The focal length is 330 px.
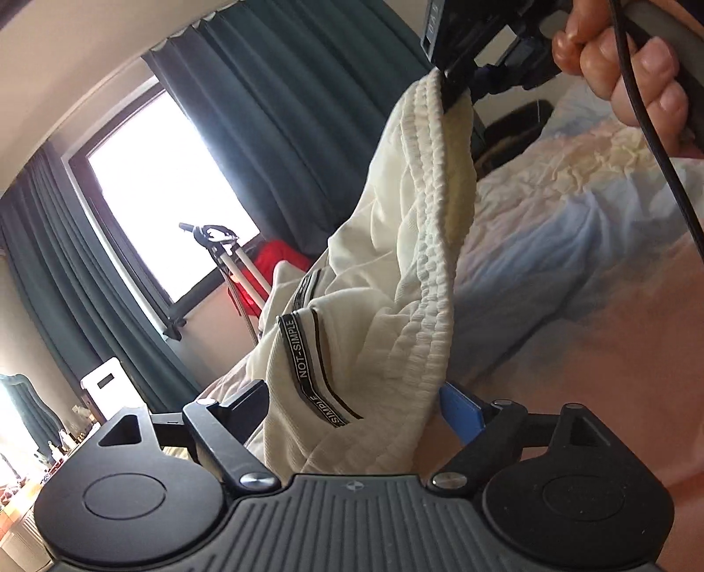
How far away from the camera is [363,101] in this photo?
1.627 m

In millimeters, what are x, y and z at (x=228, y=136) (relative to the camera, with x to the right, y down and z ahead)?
(-701, -907, 1515)

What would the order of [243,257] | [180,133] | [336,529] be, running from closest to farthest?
[336,529], [243,257], [180,133]

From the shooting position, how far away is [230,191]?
166.9 cm

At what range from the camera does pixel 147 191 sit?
63.27 inches

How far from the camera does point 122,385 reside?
1.101m

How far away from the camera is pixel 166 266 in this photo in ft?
5.550

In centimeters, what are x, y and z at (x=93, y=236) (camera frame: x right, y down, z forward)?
(-159.2, -39.8, 146.5)

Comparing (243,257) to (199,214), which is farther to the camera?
(199,214)

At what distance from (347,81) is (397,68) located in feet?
1.305

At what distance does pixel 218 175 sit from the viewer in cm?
164.7

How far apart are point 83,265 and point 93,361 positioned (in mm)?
579

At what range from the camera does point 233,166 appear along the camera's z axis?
5.047 ft

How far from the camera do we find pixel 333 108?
1603 mm

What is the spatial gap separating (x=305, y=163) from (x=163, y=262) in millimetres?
1018

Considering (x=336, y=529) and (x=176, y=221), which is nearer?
(x=336, y=529)

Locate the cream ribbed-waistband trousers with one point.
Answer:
[352,334]

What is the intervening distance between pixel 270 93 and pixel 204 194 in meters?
0.693
